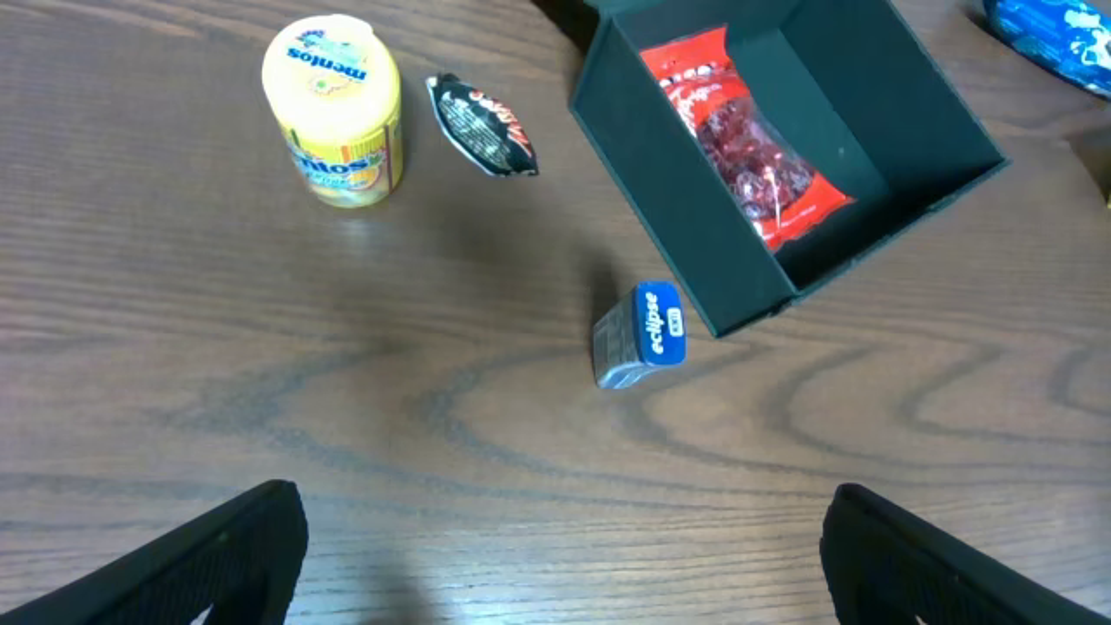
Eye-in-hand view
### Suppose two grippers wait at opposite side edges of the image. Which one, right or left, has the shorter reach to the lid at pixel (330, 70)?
left

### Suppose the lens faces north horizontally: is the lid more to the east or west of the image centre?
west

